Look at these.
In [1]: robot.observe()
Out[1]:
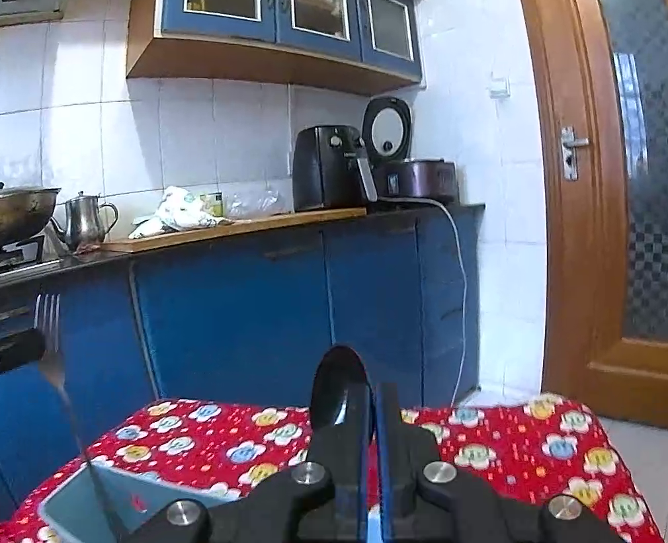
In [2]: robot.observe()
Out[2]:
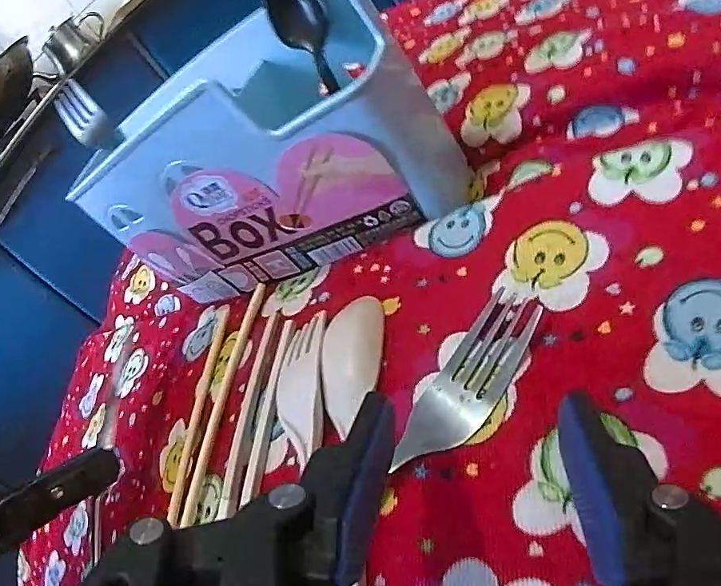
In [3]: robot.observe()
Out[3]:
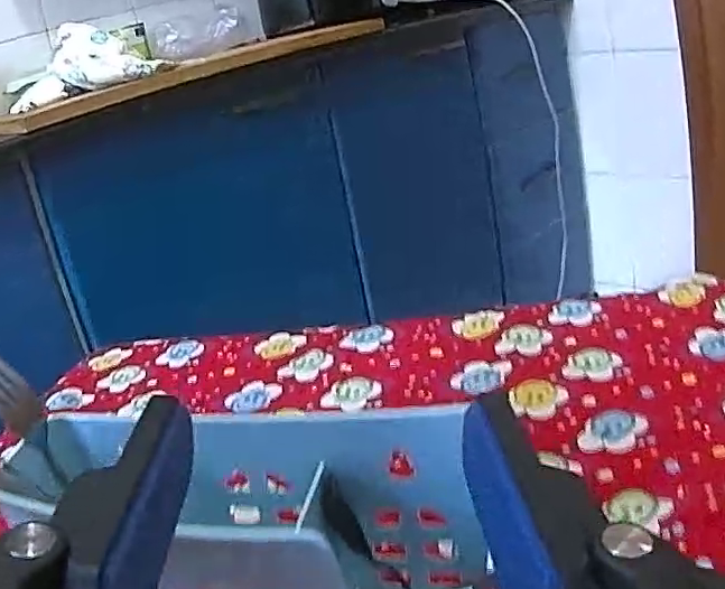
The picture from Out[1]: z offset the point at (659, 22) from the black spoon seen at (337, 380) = 26.7 in
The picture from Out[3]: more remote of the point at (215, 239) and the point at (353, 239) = the point at (353, 239)
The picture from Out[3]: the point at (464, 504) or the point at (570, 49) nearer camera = the point at (464, 504)
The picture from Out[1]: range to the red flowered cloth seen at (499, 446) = 13.7 in
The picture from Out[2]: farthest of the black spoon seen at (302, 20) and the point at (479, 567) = the black spoon seen at (302, 20)
